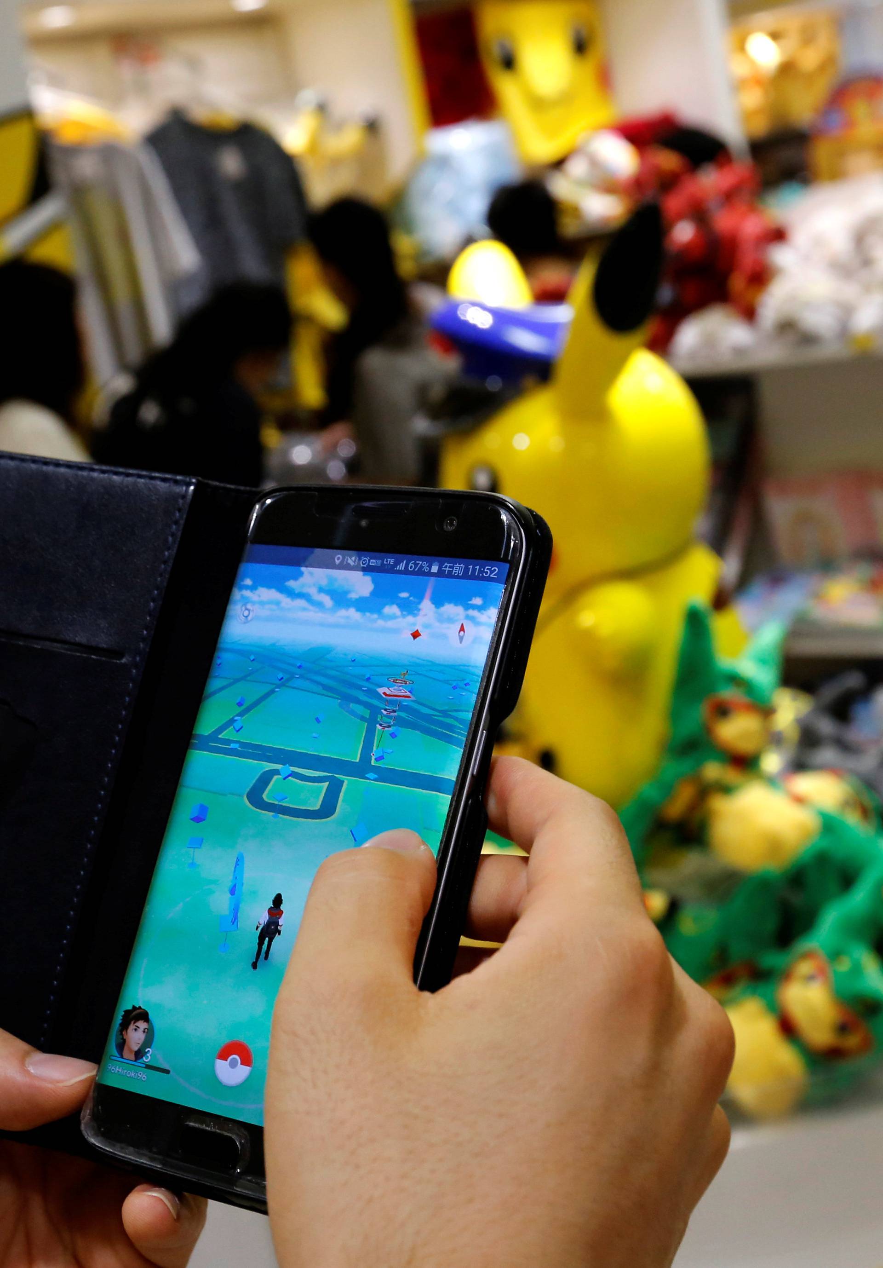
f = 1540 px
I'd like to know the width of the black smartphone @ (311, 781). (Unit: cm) 6.2 cm
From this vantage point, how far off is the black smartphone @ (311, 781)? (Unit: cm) 30.9 cm
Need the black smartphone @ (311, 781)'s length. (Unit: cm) 14.9 cm
